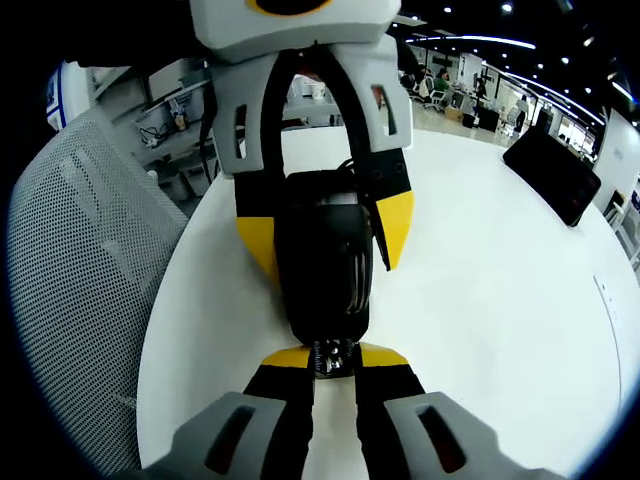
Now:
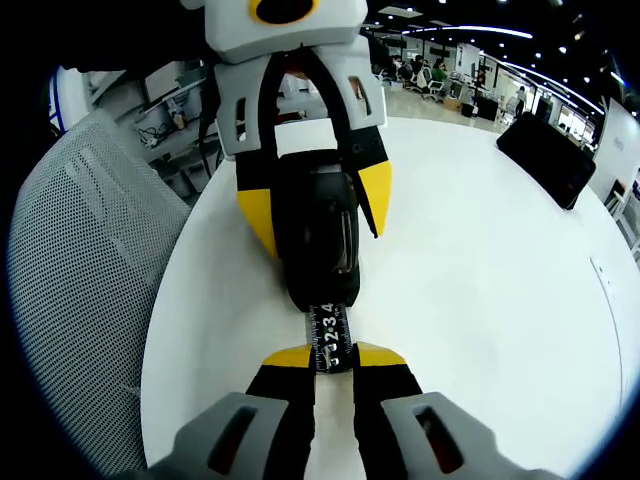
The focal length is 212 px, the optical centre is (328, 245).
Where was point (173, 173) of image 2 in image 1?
[172, 175]
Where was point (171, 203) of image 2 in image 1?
[167, 211]
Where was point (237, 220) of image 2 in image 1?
[236, 233]
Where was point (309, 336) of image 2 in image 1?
hidden
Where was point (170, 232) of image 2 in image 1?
[166, 241]
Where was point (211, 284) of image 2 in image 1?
[207, 302]
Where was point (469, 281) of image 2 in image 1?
[475, 305]
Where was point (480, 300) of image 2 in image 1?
[485, 324]
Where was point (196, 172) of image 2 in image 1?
[196, 175]
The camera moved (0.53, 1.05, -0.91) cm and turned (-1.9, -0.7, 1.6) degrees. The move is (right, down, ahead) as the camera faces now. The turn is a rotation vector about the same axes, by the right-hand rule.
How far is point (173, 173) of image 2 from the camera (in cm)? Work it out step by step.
Match in image 1: (172, 175)
Lens distortion: too large to triangulate
Depth by eye ≈ 114.2 cm
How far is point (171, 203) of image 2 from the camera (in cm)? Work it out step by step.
Match in image 1: (167, 211)
Lens distortion: too large to triangulate
Depth by eye ≈ 20.9 cm
